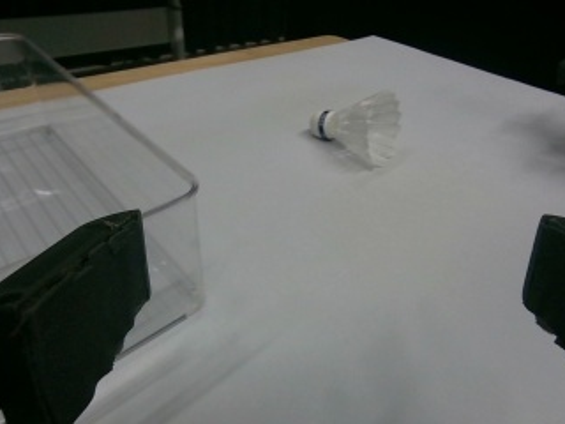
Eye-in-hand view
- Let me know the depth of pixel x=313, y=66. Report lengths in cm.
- The depth is 52.6 centimeters.
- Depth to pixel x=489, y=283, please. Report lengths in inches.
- About 9.3 inches from the camera.
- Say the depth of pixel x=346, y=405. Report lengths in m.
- It's 0.173 meters away.
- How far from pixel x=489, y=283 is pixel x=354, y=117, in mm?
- Best guess: 166 millimeters.
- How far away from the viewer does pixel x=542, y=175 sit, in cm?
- Maybe 34.9 centimeters.
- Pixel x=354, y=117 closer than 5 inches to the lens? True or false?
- false
